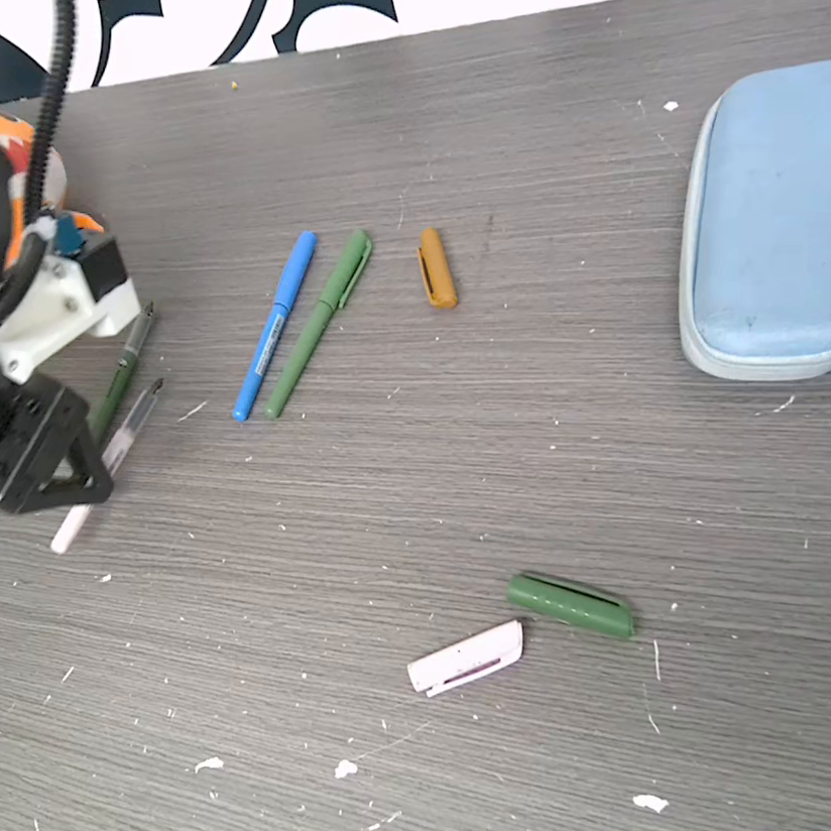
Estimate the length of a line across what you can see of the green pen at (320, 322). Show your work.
Actual size: about 13.7 cm
Edge pixels: (271, 417), (367, 234)
Apparent size = sqrt((367 - 271)^2 + (417 - 234)^2) = 207 px
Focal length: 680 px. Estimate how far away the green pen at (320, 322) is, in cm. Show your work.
Distance from the camera = focal length * actual size / apparent size = 680 * 13.7 / 207 = 45.0 cm
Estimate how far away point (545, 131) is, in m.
0.457
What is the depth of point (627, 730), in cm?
29.9
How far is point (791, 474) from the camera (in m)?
0.319
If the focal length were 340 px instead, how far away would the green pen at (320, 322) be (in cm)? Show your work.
Distance from the camera = focal length * actual size / apparent size = 340 * 13.7 / 207 = 22.5 cm
